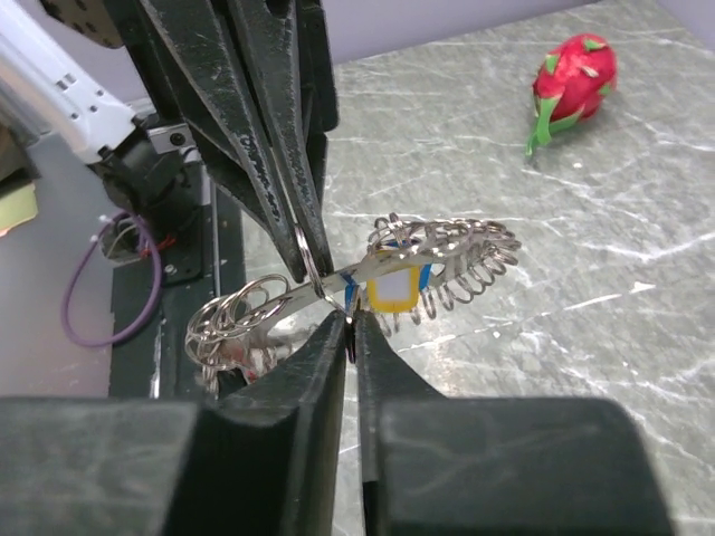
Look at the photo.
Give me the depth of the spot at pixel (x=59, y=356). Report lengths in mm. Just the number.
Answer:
494
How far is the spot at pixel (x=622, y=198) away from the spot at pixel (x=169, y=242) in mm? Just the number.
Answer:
555
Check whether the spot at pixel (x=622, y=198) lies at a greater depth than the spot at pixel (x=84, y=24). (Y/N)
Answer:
Y.
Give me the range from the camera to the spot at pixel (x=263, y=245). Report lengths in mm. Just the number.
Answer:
546
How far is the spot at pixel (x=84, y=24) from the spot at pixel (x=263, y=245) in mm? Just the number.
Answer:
321
